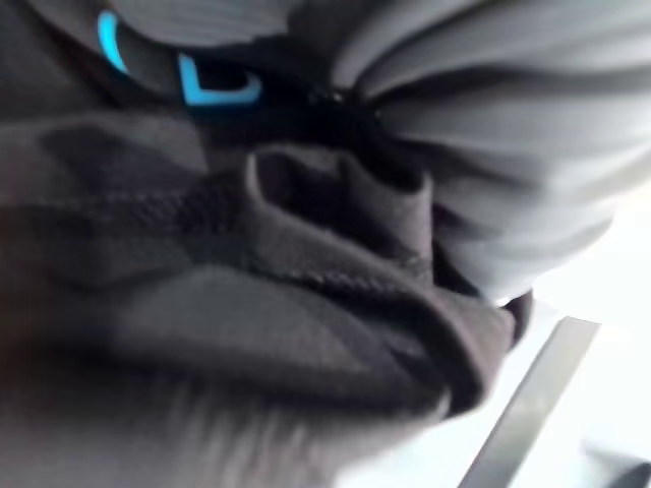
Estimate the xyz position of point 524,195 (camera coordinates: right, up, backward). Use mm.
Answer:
(38, 13, -64)

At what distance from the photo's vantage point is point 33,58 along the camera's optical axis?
3.60 inches

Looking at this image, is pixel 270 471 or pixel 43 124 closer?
pixel 270 471

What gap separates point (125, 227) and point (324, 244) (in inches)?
1.55

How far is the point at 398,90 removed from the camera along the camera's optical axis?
2.62 inches

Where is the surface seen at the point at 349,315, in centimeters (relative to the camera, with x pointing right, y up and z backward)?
(0.3, -1.0, -6.2)

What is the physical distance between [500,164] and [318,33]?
0.045 m

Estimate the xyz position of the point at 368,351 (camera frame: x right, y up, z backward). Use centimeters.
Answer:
(0.7, -1.7, -6.0)

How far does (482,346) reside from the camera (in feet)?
0.225

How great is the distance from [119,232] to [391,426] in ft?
0.206

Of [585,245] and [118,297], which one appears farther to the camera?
[585,245]

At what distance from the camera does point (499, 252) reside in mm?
78

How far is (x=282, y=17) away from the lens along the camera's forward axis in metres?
0.066

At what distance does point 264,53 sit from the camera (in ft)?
0.257

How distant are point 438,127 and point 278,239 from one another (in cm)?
3.8

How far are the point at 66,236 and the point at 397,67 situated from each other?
0.072 m

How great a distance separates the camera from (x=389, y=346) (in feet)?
0.202

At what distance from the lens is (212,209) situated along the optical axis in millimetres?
65

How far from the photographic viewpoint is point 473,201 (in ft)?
0.226

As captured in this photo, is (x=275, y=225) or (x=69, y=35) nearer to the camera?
(x=275, y=225)

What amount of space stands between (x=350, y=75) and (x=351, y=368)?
0.062 meters
